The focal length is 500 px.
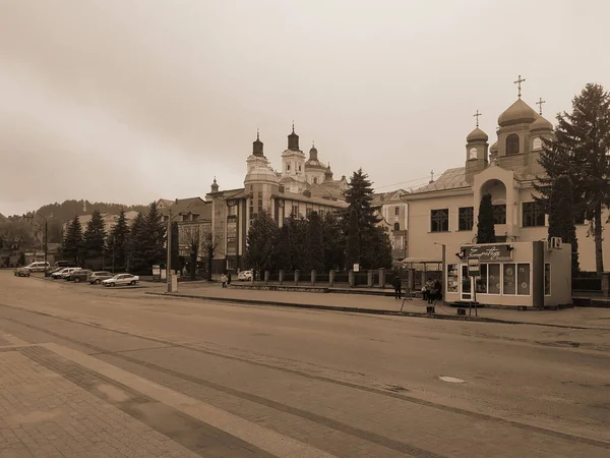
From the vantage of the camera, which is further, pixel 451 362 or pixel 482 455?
pixel 451 362

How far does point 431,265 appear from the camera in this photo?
5550 cm

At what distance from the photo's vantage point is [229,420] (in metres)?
6.23

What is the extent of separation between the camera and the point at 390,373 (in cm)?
954

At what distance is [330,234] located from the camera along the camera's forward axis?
6050 centimetres

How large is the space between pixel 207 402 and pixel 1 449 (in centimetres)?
262

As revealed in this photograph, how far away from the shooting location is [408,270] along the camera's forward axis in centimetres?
4162

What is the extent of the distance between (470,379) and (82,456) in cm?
663

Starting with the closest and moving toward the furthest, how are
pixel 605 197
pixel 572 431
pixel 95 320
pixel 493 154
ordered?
pixel 572 431, pixel 95 320, pixel 605 197, pixel 493 154

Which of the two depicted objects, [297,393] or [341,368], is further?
[341,368]

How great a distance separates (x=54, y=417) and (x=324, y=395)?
370 centimetres

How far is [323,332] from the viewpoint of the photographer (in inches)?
631

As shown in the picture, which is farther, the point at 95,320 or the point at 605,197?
the point at 605,197

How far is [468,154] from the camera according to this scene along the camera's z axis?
197ft

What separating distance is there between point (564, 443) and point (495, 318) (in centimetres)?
1649

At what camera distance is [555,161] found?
40.2 m

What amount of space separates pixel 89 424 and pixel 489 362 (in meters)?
8.17

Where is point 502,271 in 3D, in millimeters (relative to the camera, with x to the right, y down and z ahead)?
(10097, 2154, 25688)

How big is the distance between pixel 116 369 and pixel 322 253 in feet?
145

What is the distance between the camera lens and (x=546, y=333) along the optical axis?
17.2 metres

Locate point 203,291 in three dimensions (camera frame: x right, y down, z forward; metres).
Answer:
(-8.68, 5.37, 43.19)

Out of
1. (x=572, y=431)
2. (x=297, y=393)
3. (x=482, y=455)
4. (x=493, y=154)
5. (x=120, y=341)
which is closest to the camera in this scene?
(x=482, y=455)

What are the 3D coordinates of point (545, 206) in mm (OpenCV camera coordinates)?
(19507, -1856, 40812)
